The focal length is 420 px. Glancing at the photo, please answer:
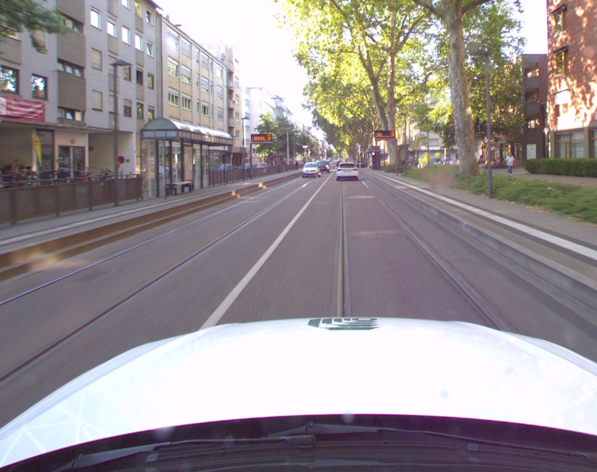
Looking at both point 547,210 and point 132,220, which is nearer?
point 547,210

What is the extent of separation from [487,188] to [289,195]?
9.01 m

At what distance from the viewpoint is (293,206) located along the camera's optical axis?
14467 mm

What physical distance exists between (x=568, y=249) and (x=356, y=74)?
161ft

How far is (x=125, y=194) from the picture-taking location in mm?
14838

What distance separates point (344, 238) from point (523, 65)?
49212mm

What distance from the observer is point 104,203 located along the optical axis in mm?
13538

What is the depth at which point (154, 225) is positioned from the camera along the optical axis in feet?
35.5

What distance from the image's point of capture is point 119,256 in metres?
7.93

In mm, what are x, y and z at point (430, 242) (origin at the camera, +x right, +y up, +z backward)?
(2432, -93, -7710)

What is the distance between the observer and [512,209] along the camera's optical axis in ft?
30.9

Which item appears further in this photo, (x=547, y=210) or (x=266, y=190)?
(x=266, y=190)

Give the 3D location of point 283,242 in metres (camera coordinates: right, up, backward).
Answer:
(-0.27, -0.07, -8.22)

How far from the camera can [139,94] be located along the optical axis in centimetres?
3395

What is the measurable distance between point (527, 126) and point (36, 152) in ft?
169

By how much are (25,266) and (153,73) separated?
34.1 m

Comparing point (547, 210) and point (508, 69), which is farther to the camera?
point (508, 69)

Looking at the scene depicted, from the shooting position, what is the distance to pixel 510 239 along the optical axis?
19.6ft

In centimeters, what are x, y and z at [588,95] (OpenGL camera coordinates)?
(1907, 899, -2509)

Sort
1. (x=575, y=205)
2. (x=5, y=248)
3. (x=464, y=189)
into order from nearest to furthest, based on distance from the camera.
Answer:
(x=5, y=248), (x=575, y=205), (x=464, y=189)

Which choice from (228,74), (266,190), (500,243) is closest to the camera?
(500,243)

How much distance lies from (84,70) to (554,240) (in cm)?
2924

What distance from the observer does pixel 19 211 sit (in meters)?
10.2
